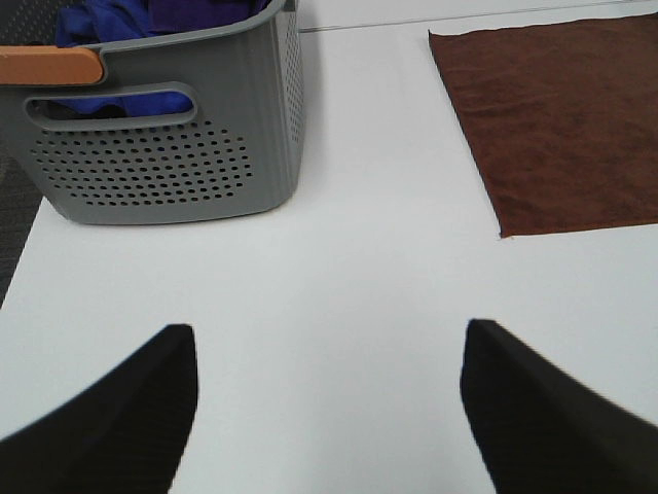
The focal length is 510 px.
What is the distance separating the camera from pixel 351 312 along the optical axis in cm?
41.4

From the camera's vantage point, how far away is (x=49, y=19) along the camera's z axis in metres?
0.531

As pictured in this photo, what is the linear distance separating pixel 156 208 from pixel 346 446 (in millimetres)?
264

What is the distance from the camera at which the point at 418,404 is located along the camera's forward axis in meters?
0.362

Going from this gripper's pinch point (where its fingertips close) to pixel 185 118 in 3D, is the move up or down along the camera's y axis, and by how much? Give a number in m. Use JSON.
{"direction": "up", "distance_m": 0.111}

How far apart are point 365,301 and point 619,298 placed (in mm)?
201

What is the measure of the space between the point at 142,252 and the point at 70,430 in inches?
16.38

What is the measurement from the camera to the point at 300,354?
39.2 cm

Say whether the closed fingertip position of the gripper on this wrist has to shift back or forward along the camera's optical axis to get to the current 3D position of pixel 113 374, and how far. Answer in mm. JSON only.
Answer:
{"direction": "back", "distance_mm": 28}

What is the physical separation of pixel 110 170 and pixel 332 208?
0.198 m

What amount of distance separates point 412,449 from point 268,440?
9.8cm

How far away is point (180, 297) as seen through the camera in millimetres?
434

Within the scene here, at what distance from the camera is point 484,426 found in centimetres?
10.8

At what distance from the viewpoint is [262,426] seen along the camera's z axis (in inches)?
14.15

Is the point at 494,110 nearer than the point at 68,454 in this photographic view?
No

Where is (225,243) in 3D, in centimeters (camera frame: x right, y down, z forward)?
(-9.4, 1.7, 46.9)

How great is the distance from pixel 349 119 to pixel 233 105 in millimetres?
218

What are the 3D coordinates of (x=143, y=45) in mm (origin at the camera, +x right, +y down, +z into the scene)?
(-118, -115, 329)

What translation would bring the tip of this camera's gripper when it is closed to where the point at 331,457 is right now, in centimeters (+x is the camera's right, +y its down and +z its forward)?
(0.3, 12.5, 22.2)

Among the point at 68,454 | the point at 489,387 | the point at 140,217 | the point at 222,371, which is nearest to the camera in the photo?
the point at 68,454

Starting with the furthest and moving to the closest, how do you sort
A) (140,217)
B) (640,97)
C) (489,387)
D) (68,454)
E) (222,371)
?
(640,97)
(140,217)
(222,371)
(489,387)
(68,454)

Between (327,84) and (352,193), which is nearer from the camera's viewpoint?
(352,193)

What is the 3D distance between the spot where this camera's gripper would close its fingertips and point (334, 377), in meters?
0.271

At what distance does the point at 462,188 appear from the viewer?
1.625 feet

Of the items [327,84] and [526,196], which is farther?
[327,84]

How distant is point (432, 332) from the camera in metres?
0.398

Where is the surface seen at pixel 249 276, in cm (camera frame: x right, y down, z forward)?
(-6.8, 4.5, 44.3)
